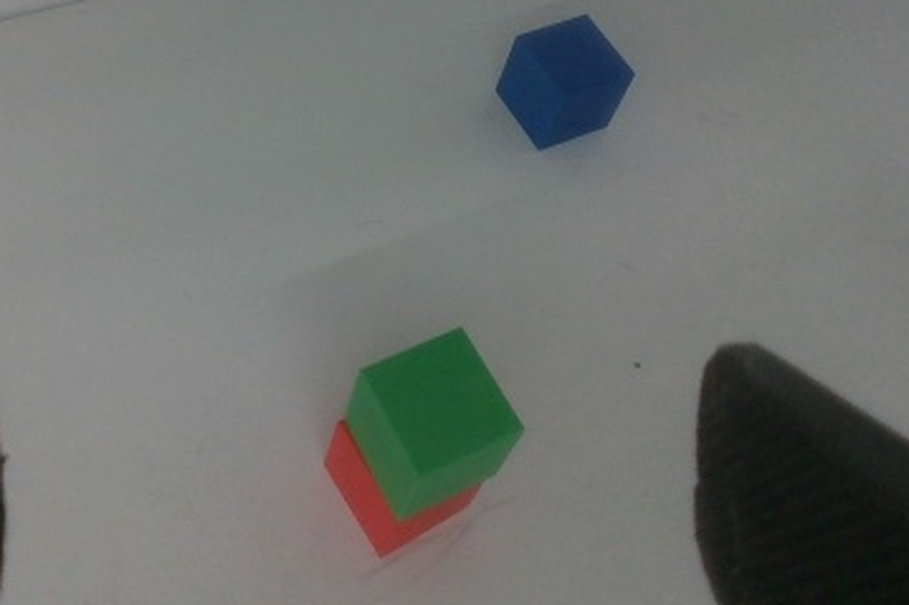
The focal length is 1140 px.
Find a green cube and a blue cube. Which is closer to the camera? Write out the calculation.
Green cube: at (431, 418), depth ≈ 45.7 cm
Blue cube: at (565, 74), depth ≈ 64.6 cm
Depths: 45.7 < 64.6
Answer: green cube
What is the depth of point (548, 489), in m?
0.563
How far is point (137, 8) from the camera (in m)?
0.747
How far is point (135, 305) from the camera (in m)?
0.610
